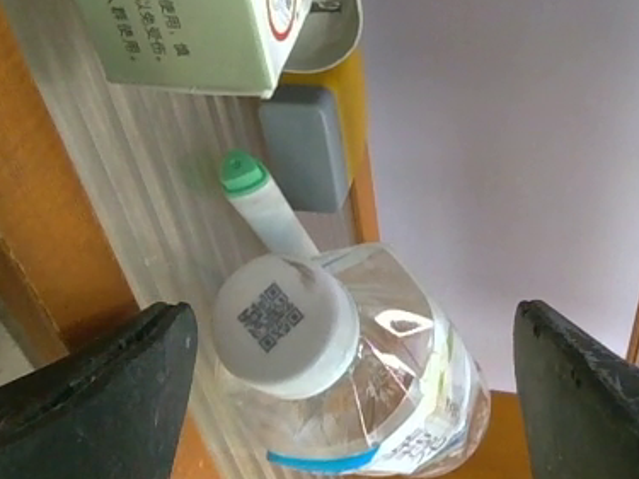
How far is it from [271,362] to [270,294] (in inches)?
0.57

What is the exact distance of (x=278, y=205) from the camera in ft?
0.686

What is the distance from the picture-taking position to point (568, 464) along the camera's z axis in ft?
0.342

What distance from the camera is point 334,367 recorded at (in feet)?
0.528

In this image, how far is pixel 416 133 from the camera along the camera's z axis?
0.394 metres

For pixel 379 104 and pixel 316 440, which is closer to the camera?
pixel 316 440

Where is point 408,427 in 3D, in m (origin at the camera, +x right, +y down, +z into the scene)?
(0.023, 0.047, 0.186)

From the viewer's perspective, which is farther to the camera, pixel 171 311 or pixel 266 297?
pixel 266 297

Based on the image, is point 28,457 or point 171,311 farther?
point 171,311

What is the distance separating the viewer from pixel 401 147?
402 mm

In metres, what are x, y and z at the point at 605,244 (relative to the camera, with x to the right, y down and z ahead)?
(0.163, 0.003, 0.404)

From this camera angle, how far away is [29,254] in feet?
0.404

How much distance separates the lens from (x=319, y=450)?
18.6 cm

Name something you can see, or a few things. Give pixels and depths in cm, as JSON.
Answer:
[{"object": "green-capped marker", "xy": [251, 193], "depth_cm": 19.9}]

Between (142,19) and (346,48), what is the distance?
3.06 inches

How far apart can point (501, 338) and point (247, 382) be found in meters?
0.341

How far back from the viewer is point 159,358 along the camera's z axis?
12.7 centimetres

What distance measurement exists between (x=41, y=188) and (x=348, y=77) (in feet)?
0.436
